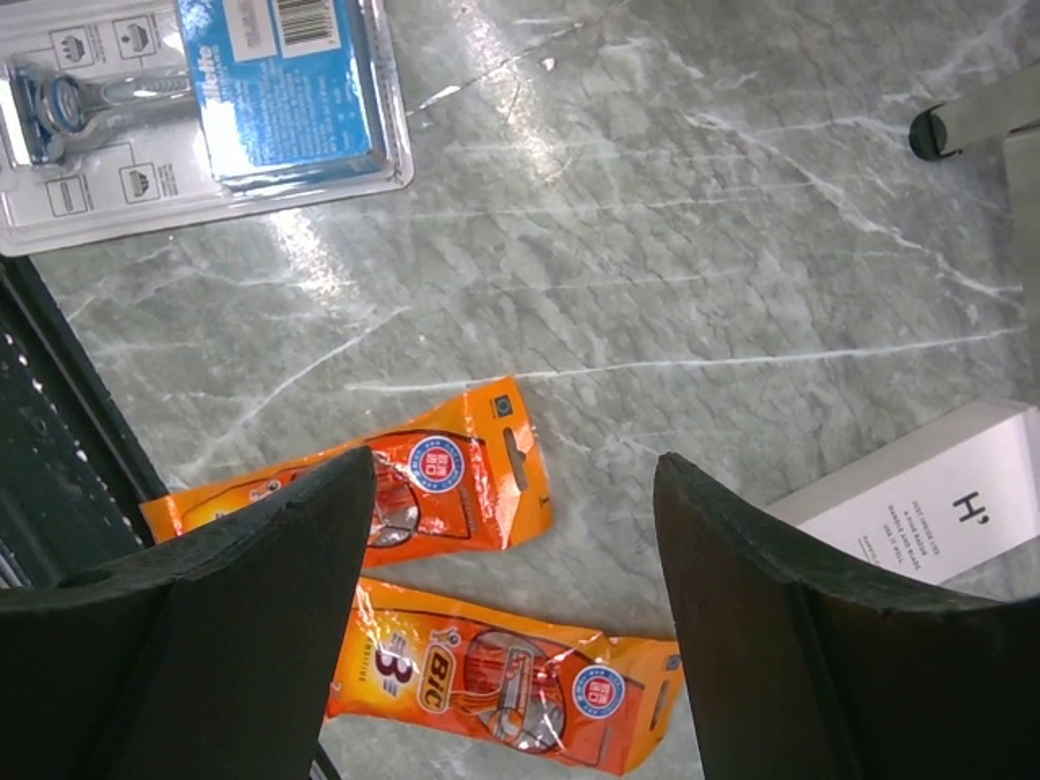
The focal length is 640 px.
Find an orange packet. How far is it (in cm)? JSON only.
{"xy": [579, 697], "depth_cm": 30.3}
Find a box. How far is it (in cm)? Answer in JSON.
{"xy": [940, 502], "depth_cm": 28.0}
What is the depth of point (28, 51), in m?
0.28
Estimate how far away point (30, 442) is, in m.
0.30
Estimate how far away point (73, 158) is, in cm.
28.7
